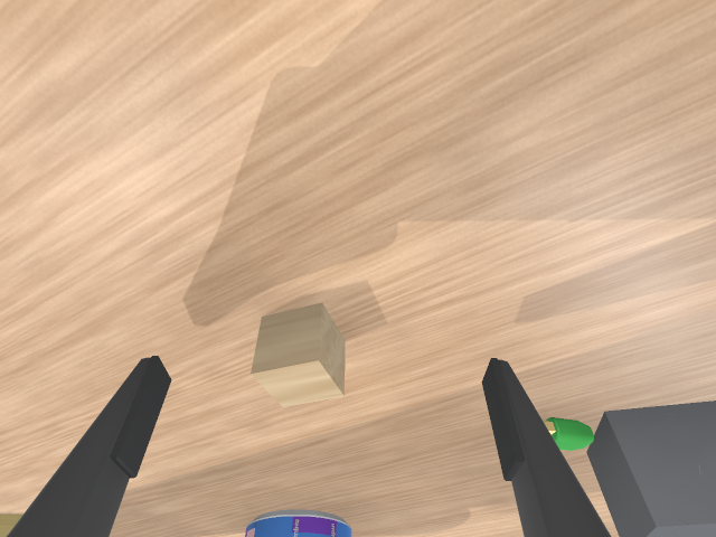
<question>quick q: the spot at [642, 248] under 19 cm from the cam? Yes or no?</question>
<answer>Yes.</answer>
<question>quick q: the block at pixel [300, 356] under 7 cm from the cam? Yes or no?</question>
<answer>No.</answer>
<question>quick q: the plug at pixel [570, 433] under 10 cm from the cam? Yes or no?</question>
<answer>No.</answer>
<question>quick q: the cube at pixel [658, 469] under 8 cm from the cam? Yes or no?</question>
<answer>No.</answer>
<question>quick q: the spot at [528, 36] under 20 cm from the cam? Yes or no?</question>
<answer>Yes.</answer>
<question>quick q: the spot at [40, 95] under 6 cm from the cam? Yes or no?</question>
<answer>No.</answer>
